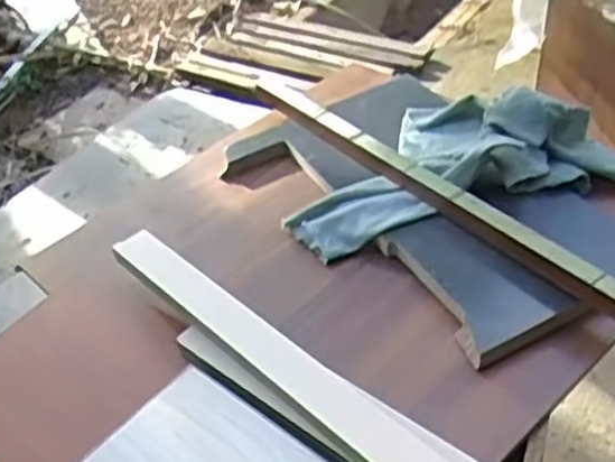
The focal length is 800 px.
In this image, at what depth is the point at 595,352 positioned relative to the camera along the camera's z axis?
59.0 centimetres

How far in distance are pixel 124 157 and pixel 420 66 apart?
910 millimetres

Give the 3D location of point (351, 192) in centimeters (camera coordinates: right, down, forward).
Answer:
(4.0, -3.6, 73.5)

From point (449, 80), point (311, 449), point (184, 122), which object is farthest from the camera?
point (449, 80)

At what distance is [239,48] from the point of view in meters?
2.54

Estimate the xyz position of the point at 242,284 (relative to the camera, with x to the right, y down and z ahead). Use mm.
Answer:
(-53, 44, 656)

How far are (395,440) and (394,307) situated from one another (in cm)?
16.6

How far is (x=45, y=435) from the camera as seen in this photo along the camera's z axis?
60.5cm

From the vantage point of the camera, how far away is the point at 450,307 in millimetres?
643

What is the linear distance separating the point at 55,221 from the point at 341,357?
4.379ft

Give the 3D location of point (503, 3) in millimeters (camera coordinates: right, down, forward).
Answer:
(669, -775, 2729)

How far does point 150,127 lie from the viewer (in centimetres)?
212.9

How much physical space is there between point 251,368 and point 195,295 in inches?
3.50

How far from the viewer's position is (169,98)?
2252 millimetres

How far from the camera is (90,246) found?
0.75 metres

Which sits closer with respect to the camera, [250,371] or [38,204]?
[250,371]

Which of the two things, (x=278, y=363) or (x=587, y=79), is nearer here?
(x=278, y=363)

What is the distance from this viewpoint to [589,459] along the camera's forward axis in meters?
1.20

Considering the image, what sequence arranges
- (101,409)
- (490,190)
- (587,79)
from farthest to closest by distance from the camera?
(587,79)
(490,190)
(101,409)

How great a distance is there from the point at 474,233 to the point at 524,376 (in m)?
0.14

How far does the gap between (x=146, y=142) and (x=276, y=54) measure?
60.1 cm

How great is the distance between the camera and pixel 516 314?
65.0cm
